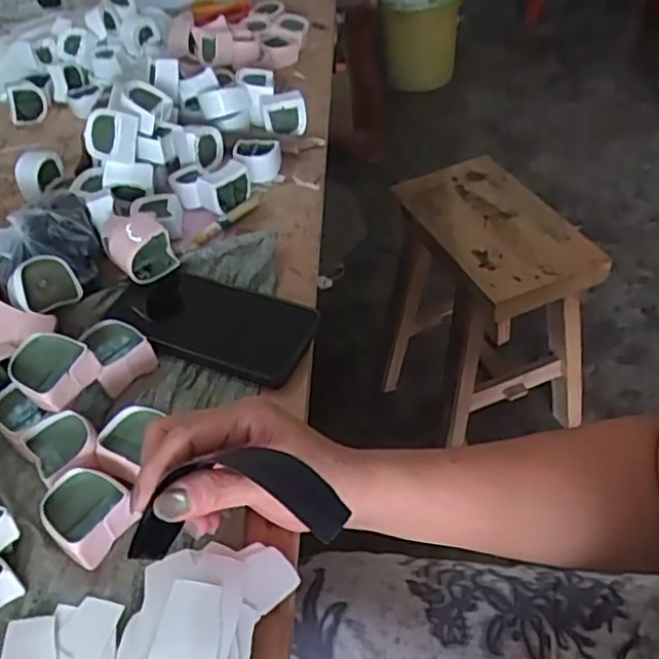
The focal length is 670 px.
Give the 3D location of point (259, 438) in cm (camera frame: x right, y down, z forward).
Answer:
(-3.8, 5.9, 36.0)

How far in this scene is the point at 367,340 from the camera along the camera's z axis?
158.3 cm

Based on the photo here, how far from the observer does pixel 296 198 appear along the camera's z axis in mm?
648

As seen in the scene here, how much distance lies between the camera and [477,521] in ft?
1.324

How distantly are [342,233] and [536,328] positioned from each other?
56.8 cm

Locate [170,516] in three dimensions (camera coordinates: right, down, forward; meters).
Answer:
(-0.078, 0.092, 0.330)

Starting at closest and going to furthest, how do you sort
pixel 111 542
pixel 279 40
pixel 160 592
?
pixel 160 592
pixel 111 542
pixel 279 40

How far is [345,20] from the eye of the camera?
5.756ft

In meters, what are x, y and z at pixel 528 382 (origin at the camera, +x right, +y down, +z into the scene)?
(0.338, 0.090, 1.137)

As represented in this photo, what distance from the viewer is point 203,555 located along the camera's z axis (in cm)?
37.8

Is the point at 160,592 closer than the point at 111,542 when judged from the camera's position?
Yes

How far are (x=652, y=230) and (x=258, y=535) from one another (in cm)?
155.0

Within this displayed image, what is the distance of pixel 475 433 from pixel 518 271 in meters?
0.475

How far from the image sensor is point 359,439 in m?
1.216

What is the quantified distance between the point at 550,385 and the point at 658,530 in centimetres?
86.9

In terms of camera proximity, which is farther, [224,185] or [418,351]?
[418,351]

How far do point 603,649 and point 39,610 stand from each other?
1.189 feet

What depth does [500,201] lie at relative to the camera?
103.3cm

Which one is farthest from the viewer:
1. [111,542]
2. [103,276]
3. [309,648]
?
[103,276]

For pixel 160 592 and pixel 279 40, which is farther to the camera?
pixel 279 40

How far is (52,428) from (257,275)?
0.667ft

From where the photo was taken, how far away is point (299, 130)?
0.731m

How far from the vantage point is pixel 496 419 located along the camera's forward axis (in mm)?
1298
